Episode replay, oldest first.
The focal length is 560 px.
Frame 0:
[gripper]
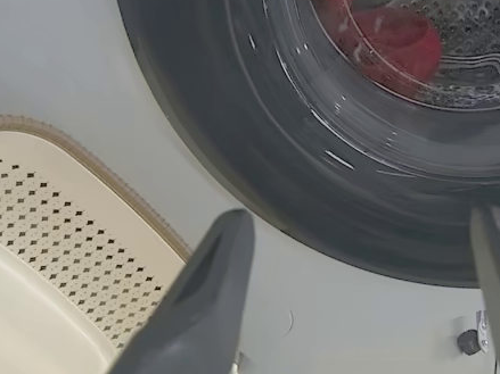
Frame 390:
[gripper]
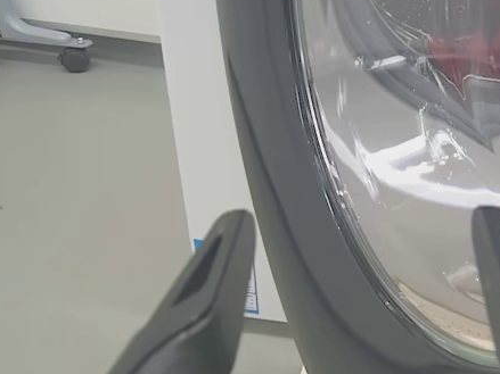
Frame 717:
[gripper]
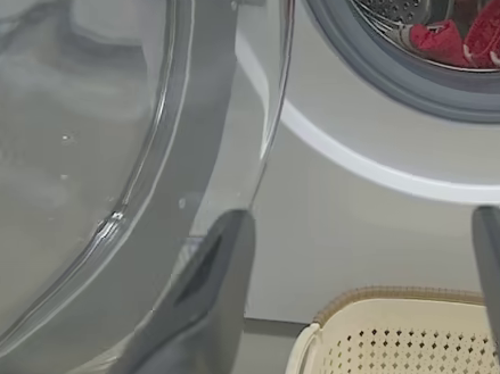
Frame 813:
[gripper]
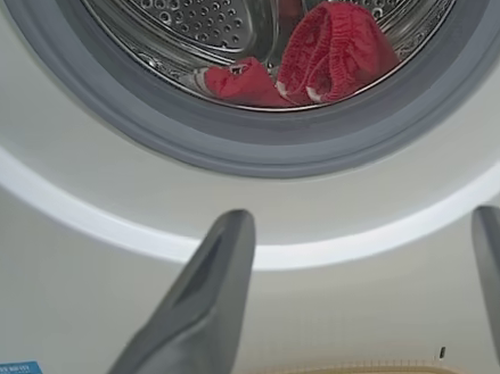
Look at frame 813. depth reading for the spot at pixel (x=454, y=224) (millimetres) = 425
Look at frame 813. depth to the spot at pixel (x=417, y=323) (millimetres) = 501
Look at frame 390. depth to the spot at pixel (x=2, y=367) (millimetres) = 564
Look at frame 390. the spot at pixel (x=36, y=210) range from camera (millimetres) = 715
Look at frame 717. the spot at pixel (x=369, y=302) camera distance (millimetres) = 532
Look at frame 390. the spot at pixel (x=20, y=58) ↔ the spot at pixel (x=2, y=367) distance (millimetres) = 575
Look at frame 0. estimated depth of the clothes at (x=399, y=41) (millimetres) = 438
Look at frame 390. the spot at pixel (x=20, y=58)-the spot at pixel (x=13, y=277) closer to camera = spot at pixel (x=13, y=277)
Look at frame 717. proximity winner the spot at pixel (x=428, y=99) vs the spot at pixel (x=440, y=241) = spot at pixel (x=428, y=99)
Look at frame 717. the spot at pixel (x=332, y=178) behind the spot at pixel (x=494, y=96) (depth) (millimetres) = 79
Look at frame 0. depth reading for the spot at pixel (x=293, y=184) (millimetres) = 444
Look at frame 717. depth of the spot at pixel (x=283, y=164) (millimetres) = 517
